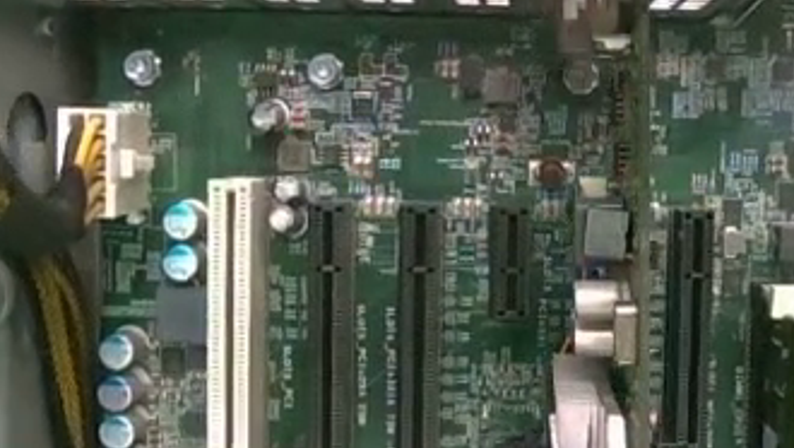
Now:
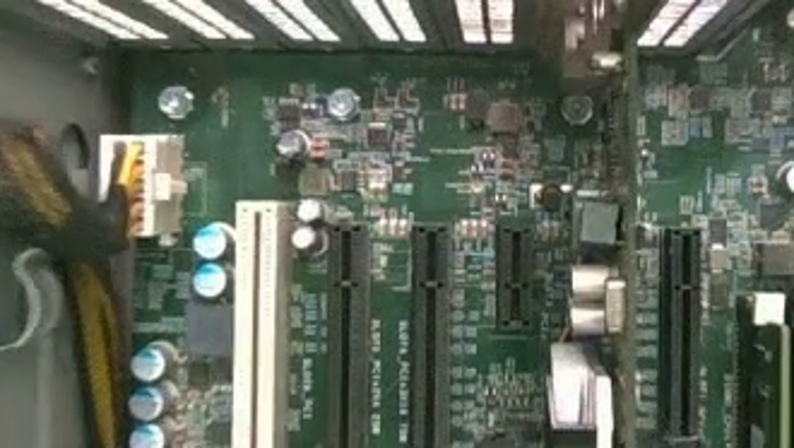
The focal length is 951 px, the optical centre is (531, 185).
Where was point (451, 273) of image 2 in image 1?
[442, 256]
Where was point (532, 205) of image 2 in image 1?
[531, 183]
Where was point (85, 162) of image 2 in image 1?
[42, 135]
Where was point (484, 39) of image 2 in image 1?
[478, 2]
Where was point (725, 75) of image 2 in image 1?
[743, 42]
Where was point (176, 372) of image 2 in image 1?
[148, 358]
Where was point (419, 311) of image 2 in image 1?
[407, 298]
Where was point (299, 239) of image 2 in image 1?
[276, 220]
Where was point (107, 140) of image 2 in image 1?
[63, 113]
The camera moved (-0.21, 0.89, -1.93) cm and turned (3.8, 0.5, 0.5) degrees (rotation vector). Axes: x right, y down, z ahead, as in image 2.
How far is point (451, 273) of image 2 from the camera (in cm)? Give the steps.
Same point in image 1: (442, 256)
Lens distortion: small
With the camera's turn undone = (442, 256) rotated by (-3.8, -0.5, -0.5) degrees = (434, 321)
Parallax in y = 321 - 273 = 48 px
Pixels from centre = 321 - 185 = 136 px
Depth = (focal length × move down - pixels from centre × move ahead) / parallax = (951 × 0.89 - 136 × (-1.93)) / 48 = (846.39 - (-262.48)) / 48 = 1108.87 / 48 = 23.1 cm
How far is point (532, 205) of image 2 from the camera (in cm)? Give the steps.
Same point in image 1: (531, 183)
Lens distortion: small
With the camera's turn undone = (531, 183) rotated by (-3.8, -0.5, -0.5) degrees = (523, 246)
Parallax in y = 246 - 205 = 41 px
Pixels from centre = 246 - 185 = 61 px
Depth = (focal length × move down - pixels from centre × move ahead) / parallax = (951 × 0.89 - 61 × (-1.93)) / 41 = (846.39 - (-117.73)) / 41 = 964.12 / 41 = 23.5 cm
